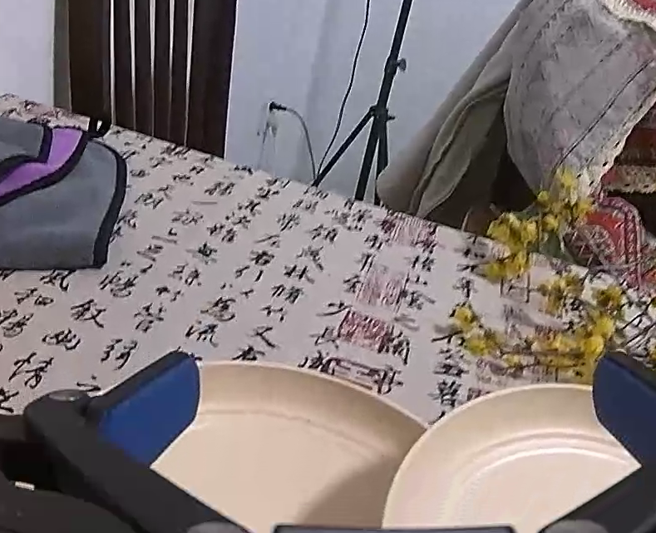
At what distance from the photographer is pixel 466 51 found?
1.598 m

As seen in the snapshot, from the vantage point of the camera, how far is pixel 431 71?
160.4 cm

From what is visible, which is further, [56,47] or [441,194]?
[441,194]

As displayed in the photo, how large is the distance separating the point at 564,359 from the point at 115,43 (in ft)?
2.085

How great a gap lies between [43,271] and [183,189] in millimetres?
159

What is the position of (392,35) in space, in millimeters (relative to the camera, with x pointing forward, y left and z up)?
(1559, -165, 609)

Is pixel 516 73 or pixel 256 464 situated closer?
pixel 256 464

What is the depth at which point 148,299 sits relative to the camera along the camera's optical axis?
14.68 inches

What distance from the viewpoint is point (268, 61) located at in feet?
4.557

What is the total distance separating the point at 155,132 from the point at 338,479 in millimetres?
724

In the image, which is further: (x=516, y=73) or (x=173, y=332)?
(x=516, y=73)

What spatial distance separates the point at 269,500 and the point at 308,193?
31.4 centimetres

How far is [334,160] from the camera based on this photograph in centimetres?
176.1

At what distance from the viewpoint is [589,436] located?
0.903 feet

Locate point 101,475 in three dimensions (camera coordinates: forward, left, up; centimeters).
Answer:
(7.6, 3.1, -2.8)

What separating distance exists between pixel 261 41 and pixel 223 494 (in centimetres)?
118.8

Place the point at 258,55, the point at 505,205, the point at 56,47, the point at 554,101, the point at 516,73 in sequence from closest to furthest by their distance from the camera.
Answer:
the point at 56,47 < the point at 554,101 < the point at 516,73 < the point at 505,205 < the point at 258,55

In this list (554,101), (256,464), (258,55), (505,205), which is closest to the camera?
(256,464)

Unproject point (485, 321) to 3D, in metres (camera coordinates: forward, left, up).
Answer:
(0.422, -0.108, -0.039)

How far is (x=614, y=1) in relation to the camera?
80.5 centimetres

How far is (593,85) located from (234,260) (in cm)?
59.0

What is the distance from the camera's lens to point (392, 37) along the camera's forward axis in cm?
156.0

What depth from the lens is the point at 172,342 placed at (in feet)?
1.138
